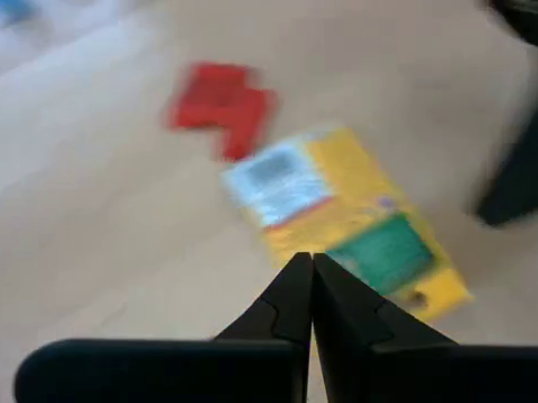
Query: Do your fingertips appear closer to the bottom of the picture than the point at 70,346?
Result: Nope.
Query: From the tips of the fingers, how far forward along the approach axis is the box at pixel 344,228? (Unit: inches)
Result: In the pointing direction, the distance still to close between the jaws and the box at pixel 344,228 is 2.6 inches.
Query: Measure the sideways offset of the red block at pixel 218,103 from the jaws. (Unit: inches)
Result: The side offset from the fingertips to the red block at pixel 218,103 works out to 1.8 inches to the left.
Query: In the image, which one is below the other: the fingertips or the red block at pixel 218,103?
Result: The fingertips appear below the red block at pixel 218,103 in the image.
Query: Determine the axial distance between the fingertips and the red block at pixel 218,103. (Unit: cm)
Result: Moving straight along its axis, the tool tip reaches the level of the red block at pixel 218,103 after 13.2 centimeters.
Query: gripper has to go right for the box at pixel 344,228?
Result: Yep.
